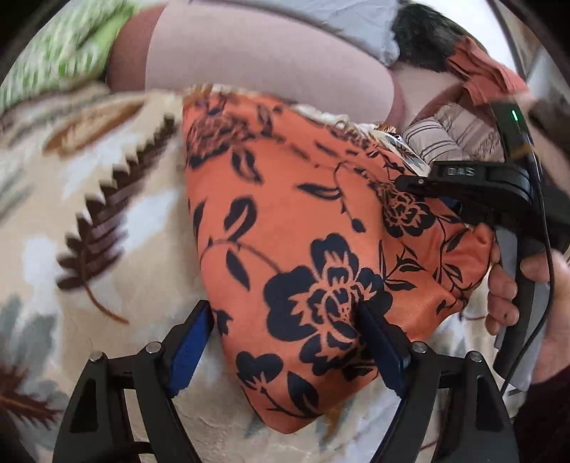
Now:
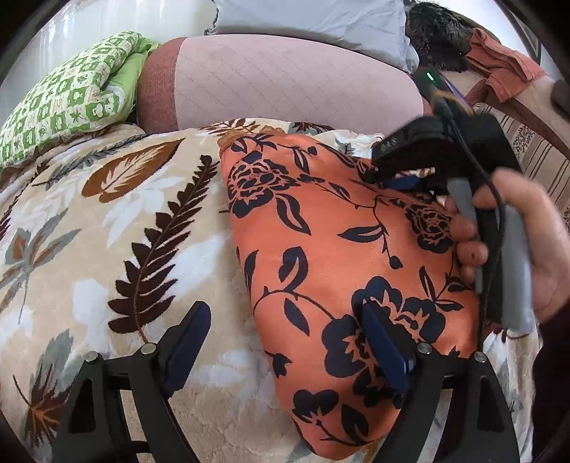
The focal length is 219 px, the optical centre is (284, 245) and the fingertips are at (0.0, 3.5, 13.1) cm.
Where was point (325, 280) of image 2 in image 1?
[272, 232]
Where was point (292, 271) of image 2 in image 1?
[238, 220]
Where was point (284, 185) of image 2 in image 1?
[243, 137]
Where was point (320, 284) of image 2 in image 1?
[267, 235]
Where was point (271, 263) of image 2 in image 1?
[218, 211]
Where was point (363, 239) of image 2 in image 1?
[319, 197]
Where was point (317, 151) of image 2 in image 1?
[282, 111]
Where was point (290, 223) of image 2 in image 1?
[243, 174]
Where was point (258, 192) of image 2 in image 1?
[215, 143]
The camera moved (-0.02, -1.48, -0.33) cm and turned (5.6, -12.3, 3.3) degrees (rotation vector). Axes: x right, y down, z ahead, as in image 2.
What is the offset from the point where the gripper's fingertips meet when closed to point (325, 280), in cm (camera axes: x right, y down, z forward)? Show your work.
In image 1: (272, 232)
Lens distortion: small
Corrected for the turn = (272, 232) rotated by (-5.6, 12.3, -3.3) degrees = (319, 253)
Parallax in y = 253 - 280 = -27 px
Pixels from centre = 253 - 245 = 8 px
Depth = (focal length × move down - pixels from centre × move ahead) / parallax = (219 × (-1.48) - 8 × (-0.33)) / (-27) = (-324.12 - (-2.64)) / (-27) = -321.48 / (-27) = 11.9 cm
Right of the camera = (x - centre x) × depth / focal length = (325 - 284) × 11.9 / 219 = 2.2 cm
Down from the camera = (y - centre y) × depth / focal length = (280 - 245) × 11.9 / 219 = 1.9 cm
From the fingertips = (right, down, depth) - fingertips = (2.2, 1.9, 11.9) - (0.0, 3.5, 13.1) = (2.2, -1.6, -1.2) cm
Between the fingers? maybe
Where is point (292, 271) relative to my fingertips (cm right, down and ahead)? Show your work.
In image 1: (238, 220)
Lens distortion: small
Corrected for the turn = (238, 220) rotated by (-5.6, 12.3, -3.3) degrees = (285, 243)
Parallax in y = 243 - 271 = -28 px
Pixels from centre = 243 - 245 = -2 px
Depth = (focal length × move down - pixels from centre × move ahead) / parallax = (219 × (-1.48) - (-2) × (-0.33)) / (-28) = (-324.12 - 0.66) / (-28) = -324.78 / (-28) = 11.6 cm
Right of the camera = (x - centre x) × depth / focal length = (292 - 284) × 11.6 / 219 = 0.4 cm
Down from the camera = (y - centre y) × depth / focal length = (271 - 245) × 11.6 / 219 = 1.4 cm
From the fingertips = (right, down, depth) - fingertips = (0.4, 1.4, 11.6) - (0.0, 3.5, 13.1) = (0.4, -2.1, -1.5) cm
Between the fingers? no
